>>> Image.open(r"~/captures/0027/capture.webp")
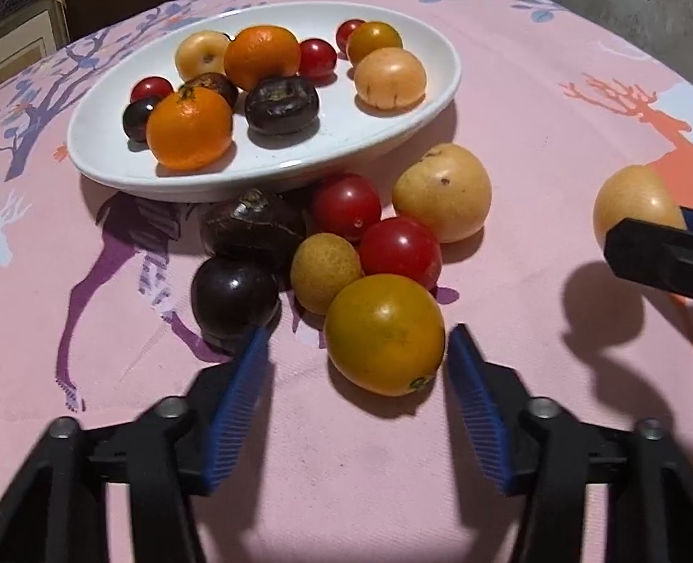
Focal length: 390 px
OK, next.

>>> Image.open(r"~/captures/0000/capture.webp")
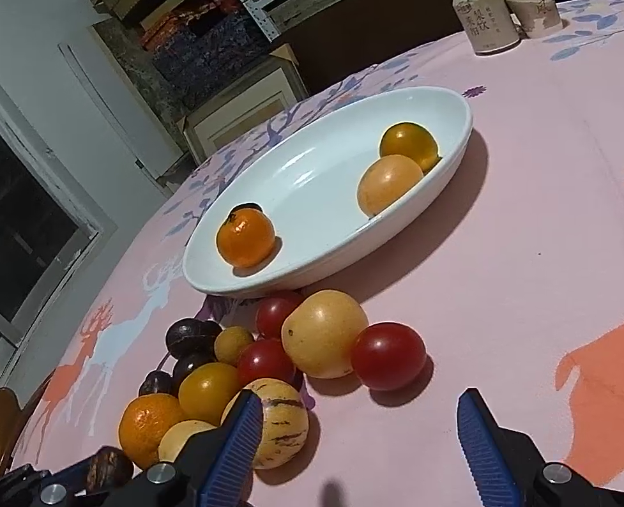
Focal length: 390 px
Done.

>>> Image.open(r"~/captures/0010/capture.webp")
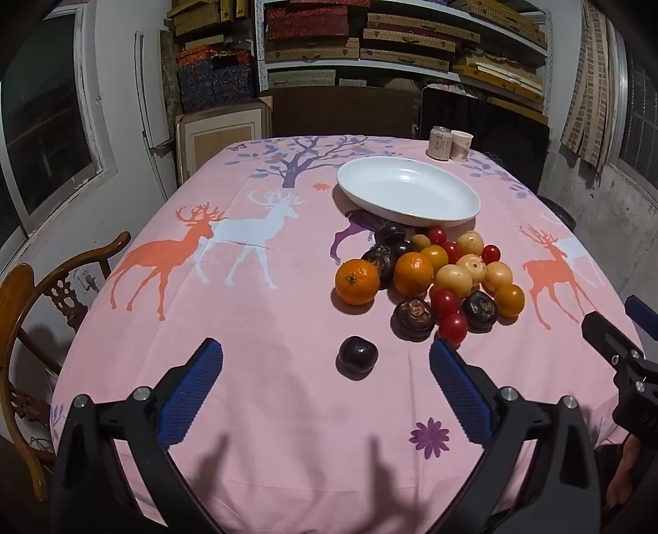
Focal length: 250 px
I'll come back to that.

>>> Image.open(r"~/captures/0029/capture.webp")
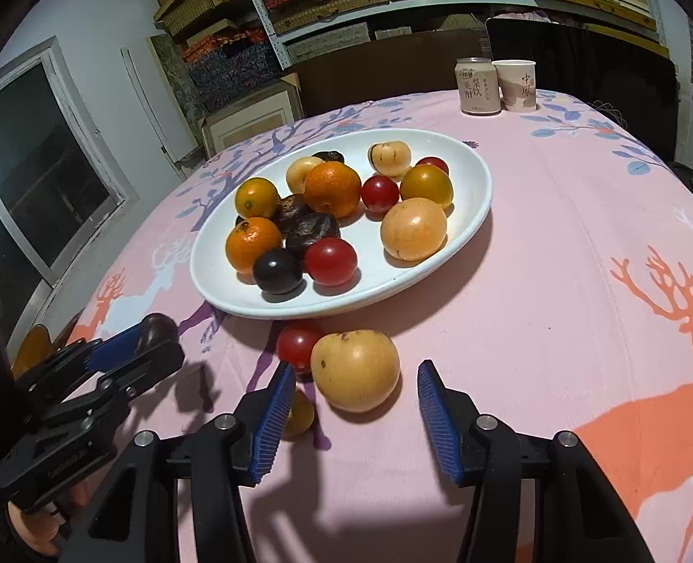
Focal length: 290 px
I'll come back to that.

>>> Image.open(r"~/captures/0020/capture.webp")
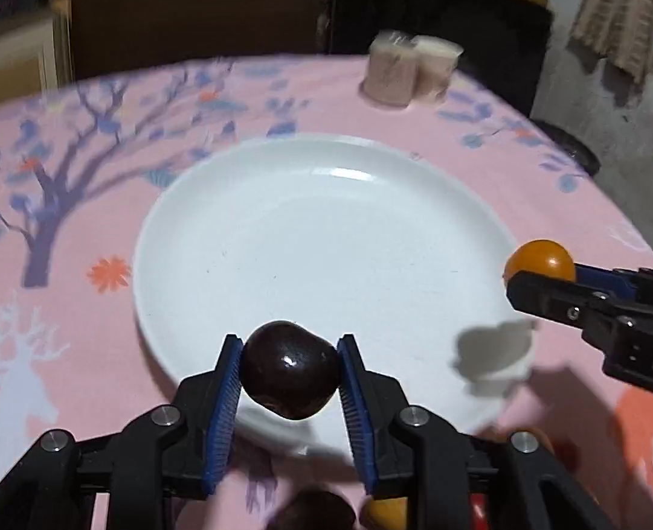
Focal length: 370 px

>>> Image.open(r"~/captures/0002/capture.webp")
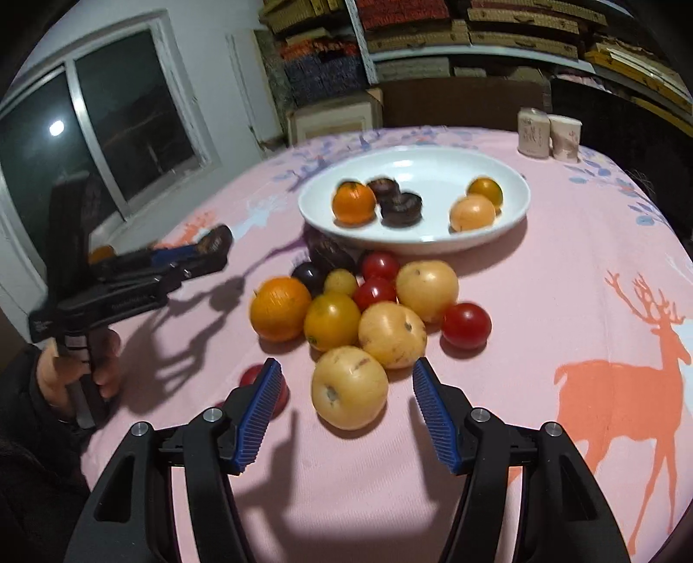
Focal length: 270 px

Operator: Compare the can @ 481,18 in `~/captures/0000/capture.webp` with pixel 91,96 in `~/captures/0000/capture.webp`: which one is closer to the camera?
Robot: can @ 481,18 in `~/captures/0000/capture.webp`
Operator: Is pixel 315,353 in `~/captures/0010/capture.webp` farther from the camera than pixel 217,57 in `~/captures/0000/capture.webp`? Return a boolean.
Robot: false
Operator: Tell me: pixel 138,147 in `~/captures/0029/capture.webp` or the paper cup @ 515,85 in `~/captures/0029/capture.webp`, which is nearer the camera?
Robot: paper cup @ 515,85 in `~/captures/0029/capture.webp`
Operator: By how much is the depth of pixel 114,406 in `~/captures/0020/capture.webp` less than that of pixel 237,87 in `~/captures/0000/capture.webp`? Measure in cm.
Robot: 131.6
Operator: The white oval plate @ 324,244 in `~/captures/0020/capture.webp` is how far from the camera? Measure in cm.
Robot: 26.4
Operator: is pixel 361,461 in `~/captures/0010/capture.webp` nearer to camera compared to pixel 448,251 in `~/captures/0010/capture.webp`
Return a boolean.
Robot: true
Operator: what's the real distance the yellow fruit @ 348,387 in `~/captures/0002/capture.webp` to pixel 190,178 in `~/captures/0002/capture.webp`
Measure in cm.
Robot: 149.6
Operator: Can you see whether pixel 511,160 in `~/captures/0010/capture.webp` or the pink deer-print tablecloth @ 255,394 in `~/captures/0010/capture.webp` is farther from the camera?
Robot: pixel 511,160 in `~/captures/0010/capture.webp`
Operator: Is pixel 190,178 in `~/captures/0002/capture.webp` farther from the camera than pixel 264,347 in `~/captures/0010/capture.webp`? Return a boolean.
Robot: true
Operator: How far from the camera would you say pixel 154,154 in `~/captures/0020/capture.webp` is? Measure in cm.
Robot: 32.0
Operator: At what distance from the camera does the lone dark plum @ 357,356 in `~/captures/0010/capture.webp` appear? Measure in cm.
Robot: 19.1
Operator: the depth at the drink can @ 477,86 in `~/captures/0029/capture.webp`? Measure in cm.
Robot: 31.5
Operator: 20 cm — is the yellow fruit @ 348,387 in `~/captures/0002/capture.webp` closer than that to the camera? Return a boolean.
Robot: true
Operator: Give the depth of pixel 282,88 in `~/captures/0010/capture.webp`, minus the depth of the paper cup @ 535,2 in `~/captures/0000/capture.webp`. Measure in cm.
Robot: 82.3
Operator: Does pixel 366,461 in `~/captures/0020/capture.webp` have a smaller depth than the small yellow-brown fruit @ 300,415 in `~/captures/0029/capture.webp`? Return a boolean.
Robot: true
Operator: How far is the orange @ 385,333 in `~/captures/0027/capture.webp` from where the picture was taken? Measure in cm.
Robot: 10.9
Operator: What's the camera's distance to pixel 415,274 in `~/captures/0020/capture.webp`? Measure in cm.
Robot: 25.6
